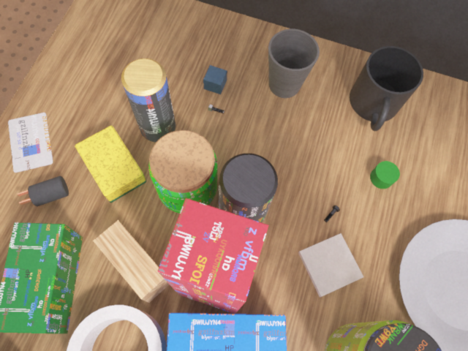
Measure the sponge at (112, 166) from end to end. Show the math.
True size ≈ 9.4 cm
Opposite edges: (93, 134), (128, 192)
Size in pixels = sqrt((128 - 93)^2 + (192 - 134)^2) = 68 px
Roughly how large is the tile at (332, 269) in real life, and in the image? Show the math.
True size ≈ 6.3 cm
Opposite edges: (320, 242), (341, 287)
Size in pixels = sqrt((341 - 320)^2 + (287 - 242)^2) = 50 px
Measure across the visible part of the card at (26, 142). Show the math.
True size ≈ 5.3 cm
Opposite edges: (11, 145), (49, 139)
Size in pixels = sqrt((49 - 11)^2 + (145 - 139)^2) = 38 px
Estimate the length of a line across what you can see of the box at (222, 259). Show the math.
True size ≈ 7.4 cm
Opposite edges: (169, 242), (254, 270)
Size in pixels = sqrt((254 - 169)^2 + (270 - 242)^2) = 89 px
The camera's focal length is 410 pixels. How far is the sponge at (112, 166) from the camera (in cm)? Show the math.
Depth = focal length * true size / size in pixels = 410 * 9.4 / 68 = 56.7 cm
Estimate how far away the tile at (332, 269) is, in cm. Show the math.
Depth = focal length * true size / size in pixels = 410 * 6.3 / 50 = 51.7 cm
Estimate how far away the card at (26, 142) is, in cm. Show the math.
Depth = focal length * true size / size in pixels = 410 * 5.3 / 38 = 57.2 cm
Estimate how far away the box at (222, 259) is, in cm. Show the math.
Depth = focal length * true size / size in pixels = 410 * 7.4 / 89 = 34.1 cm
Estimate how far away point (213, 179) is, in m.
0.50
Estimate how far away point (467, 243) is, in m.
0.56
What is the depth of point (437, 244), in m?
0.56
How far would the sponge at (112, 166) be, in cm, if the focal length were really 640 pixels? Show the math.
Depth = focal length * true size / size in pixels = 640 * 9.4 / 68 = 88.5 cm
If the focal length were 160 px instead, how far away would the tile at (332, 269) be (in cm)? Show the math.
Depth = focal length * true size / size in pixels = 160 * 6.3 / 50 = 20.2 cm
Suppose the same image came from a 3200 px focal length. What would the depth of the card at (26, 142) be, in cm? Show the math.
Depth = focal length * true size / size in pixels = 3200 * 5.3 / 38 = 446.3 cm
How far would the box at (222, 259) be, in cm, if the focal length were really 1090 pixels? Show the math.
Depth = focal length * true size / size in pixels = 1090 * 7.4 / 89 = 90.6 cm
